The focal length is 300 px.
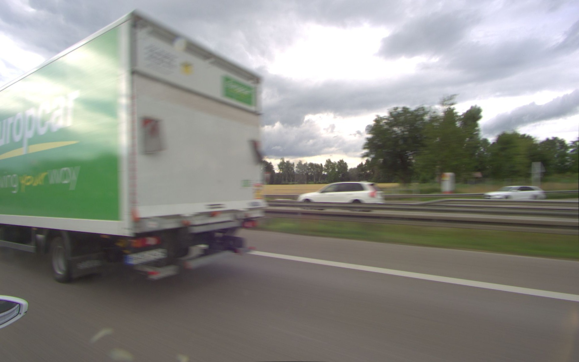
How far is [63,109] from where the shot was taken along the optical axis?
4289mm

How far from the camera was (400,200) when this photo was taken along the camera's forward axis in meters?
31.6

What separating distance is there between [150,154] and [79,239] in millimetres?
2393

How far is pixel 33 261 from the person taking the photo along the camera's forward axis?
611 centimetres

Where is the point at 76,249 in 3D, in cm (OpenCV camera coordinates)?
(-325, 92, 451)

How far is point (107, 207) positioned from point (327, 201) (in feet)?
45.0

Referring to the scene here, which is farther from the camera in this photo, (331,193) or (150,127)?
(331,193)

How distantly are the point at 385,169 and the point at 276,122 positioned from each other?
59.8 m

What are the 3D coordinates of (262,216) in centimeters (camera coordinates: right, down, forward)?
(-36, 38, 390)

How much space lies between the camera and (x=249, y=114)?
374 cm

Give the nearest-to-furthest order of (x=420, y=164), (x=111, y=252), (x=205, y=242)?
(x=205, y=242)
(x=111, y=252)
(x=420, y=164)

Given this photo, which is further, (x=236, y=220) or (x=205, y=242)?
(x=205, y=242)

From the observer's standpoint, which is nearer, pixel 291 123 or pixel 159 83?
pixel 159 83

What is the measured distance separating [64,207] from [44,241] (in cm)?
259

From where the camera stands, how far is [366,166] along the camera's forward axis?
53248mm

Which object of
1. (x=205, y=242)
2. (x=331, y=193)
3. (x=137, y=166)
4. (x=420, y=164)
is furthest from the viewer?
(x=420, y=164)

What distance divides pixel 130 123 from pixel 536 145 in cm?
5457

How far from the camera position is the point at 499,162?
37.7 meters

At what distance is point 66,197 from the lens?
13.7ft

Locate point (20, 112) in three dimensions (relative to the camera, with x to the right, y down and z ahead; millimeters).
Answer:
(-4680, -1234, 5140)

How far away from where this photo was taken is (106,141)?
3.69 m

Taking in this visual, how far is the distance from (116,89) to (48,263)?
4.51 m

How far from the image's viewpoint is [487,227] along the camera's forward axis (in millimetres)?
7361
